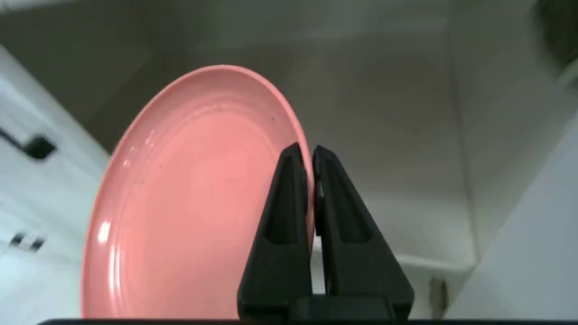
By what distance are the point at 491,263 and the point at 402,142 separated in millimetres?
186

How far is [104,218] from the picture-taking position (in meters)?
0.177

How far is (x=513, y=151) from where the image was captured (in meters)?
0.221

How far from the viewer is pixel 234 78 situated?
0.477 feet

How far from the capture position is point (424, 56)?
504 millimetres

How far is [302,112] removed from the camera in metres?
0.487

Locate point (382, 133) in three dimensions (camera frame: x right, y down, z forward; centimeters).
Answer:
(13.7, -4.3, 41.5)

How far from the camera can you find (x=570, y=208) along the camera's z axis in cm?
14.8

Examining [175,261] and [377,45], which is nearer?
[175,261]

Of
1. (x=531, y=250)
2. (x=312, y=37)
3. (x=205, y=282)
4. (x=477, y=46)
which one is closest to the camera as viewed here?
(x=205, y=282)

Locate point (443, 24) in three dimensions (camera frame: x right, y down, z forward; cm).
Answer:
(29.8, -26.1, 54.5)

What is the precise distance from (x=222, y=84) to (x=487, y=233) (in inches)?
10.45

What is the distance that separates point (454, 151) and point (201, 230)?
335mm

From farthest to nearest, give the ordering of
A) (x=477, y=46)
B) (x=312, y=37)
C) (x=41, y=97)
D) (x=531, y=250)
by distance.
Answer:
1. (x=312, y=37)
2. (x=477, y=46)
3. (x=41, y=97)
4. (x=531, y=250)

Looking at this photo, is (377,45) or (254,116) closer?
(254,116)

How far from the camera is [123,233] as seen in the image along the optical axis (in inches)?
6.93

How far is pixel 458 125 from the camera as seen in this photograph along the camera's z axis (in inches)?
15.30

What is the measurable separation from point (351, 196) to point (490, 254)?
235 mm

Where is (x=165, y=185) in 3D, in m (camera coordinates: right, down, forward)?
(-0.069, 0.013, 0.172)

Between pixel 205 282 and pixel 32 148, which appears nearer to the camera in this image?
pixel 205 282

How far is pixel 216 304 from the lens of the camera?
0.138 meters

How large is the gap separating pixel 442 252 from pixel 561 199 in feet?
0.540

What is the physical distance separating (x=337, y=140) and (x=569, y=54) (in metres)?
0.295
